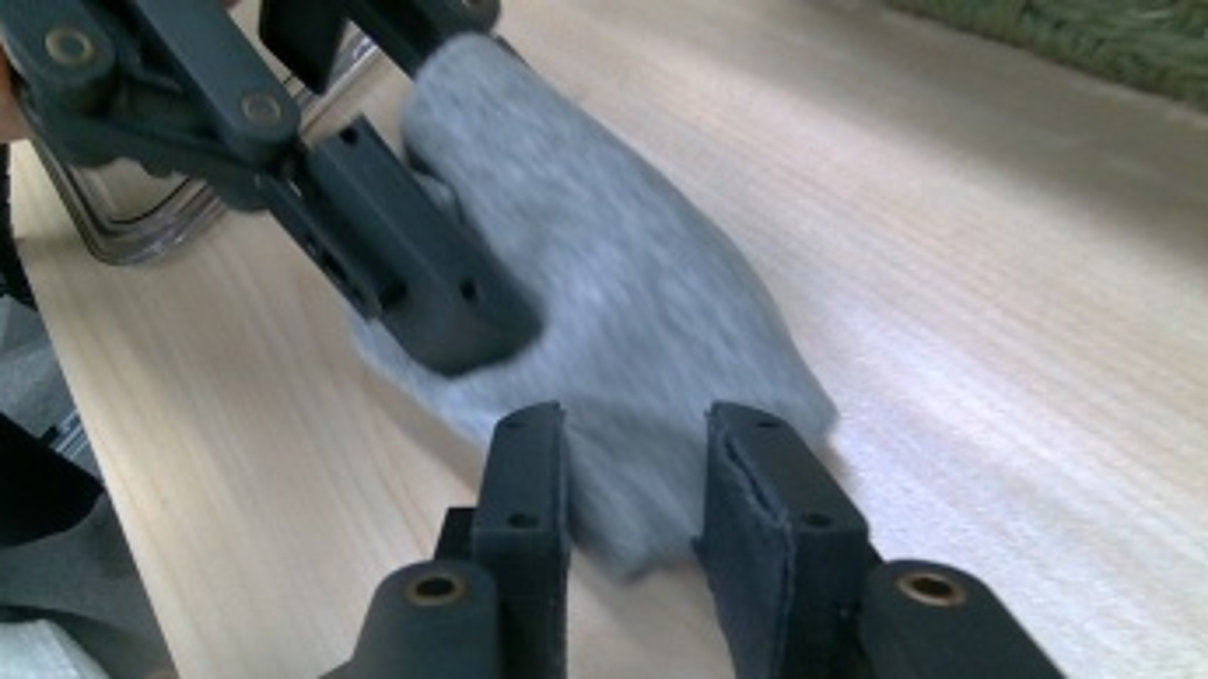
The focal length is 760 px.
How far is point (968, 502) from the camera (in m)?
0.112
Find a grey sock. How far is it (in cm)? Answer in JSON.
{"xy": [667, 341], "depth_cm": 11.1}
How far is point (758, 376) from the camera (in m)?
0.098
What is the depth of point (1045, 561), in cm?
10.5
